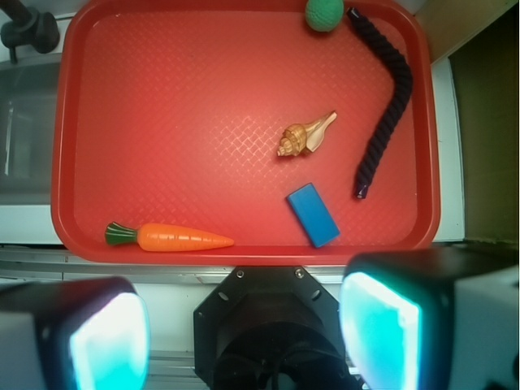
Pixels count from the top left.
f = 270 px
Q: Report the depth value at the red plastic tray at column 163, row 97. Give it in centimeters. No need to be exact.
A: ~29 cm.
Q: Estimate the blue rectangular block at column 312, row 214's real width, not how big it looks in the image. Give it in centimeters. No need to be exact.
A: ~3 cm.
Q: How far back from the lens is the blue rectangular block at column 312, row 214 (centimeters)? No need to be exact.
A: ~28 cm.
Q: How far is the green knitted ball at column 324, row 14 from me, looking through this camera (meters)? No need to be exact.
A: ~0.27 m.
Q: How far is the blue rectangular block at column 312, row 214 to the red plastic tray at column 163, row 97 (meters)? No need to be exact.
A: ~0.20 m.
